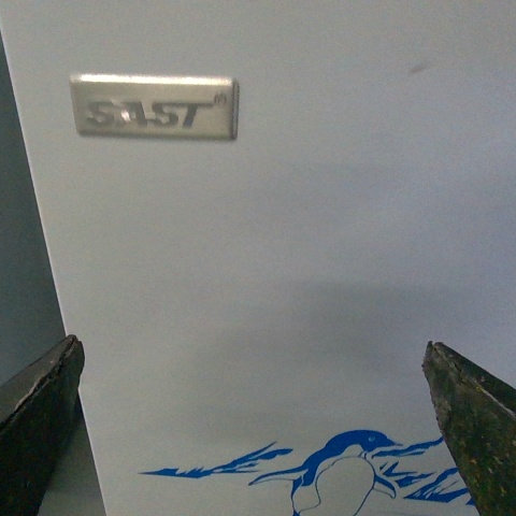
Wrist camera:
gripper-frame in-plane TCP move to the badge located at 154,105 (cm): 3.3 to the left / 3.9 up
